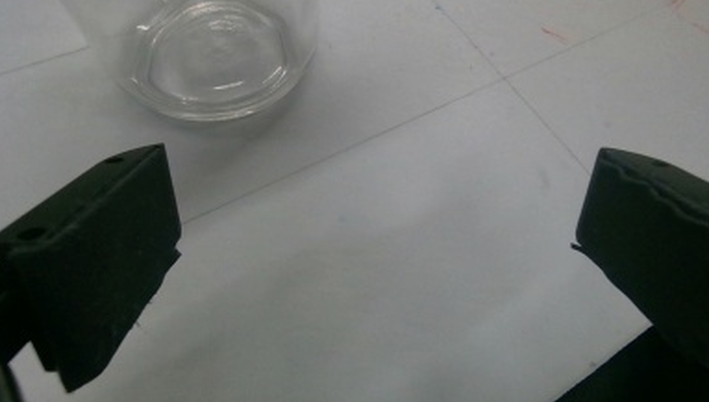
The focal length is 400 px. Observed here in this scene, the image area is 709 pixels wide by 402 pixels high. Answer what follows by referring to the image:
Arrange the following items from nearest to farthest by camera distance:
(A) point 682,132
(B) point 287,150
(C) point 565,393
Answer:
(C) point 565,393
(B) point 287,150
(A) point 682,132

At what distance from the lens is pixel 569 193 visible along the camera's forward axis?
15.4 centimetres

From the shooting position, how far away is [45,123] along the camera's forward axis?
0.149 metres

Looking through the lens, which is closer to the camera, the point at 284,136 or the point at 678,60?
the point at 284,136

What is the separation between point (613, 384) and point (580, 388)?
0.036ft

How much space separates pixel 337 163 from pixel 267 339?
0.066m

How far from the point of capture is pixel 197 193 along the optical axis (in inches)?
5.57

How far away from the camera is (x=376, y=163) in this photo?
152 millimetres

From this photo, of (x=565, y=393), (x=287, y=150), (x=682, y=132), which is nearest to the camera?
(x=565, y=393)

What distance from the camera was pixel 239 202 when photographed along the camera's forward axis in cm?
14.1

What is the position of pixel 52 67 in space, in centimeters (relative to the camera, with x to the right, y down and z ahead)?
(-12.2, -5.4, 16.0)

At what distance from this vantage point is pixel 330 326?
4.94 inches

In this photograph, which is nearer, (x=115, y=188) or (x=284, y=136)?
(x=115, y=188)

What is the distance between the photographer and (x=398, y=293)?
0.433 feet

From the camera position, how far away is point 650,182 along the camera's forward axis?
0.067 meters

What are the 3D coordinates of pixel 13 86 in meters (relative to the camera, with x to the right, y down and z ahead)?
(-0.133, -0.045, 0.155)

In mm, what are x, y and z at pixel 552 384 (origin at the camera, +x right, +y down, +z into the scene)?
(61, 57, 124)

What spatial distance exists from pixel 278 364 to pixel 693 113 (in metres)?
0.202

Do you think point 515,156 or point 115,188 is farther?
point 515,156

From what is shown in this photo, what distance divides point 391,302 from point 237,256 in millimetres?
52

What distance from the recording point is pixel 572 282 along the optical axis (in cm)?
13.9

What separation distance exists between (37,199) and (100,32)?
0.078 meters

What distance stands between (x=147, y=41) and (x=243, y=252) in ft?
0.344
